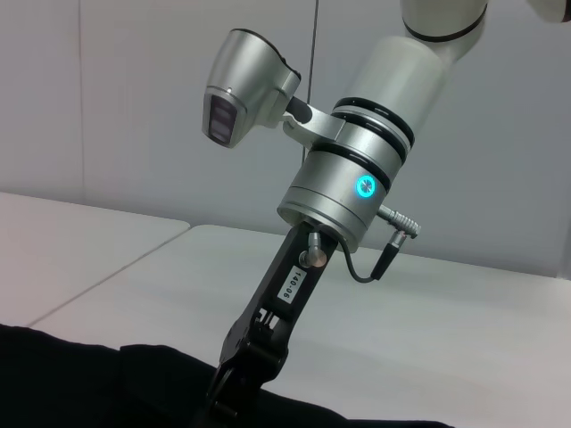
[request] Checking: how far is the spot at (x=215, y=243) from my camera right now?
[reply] 0.786 m
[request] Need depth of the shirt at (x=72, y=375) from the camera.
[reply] 0.430 m
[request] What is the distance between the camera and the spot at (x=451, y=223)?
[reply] 0.786 m
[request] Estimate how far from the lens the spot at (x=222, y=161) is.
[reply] 0.847 m
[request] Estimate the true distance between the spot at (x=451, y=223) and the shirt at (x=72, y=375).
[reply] 0.554 m
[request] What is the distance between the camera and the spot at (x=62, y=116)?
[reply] 0.883 m
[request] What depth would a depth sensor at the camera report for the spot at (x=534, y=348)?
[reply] 0.553 m
